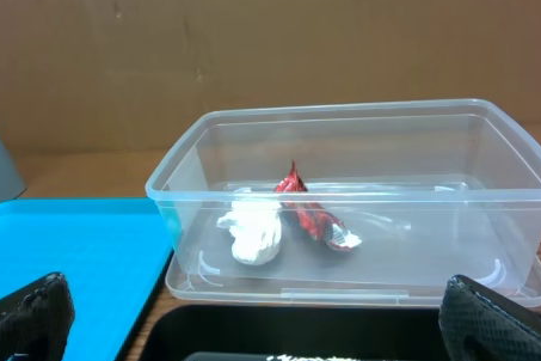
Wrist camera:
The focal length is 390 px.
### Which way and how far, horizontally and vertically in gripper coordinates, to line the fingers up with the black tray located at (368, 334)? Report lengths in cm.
Right 7.8 centimeters, down 15.3 centimeters

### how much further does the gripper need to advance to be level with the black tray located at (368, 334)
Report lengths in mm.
119 millimeters

